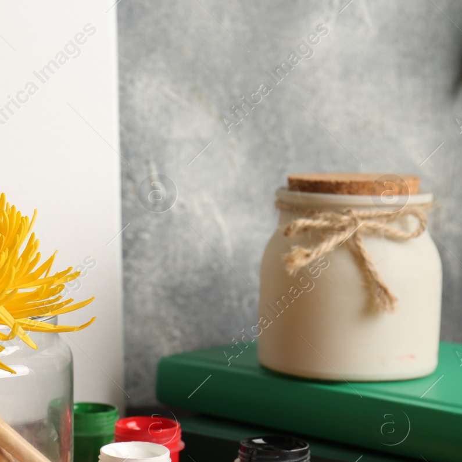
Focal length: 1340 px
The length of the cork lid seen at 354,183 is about 65 millimeters.
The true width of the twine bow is 66 millimeters.
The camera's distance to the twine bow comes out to 665 millimeters.
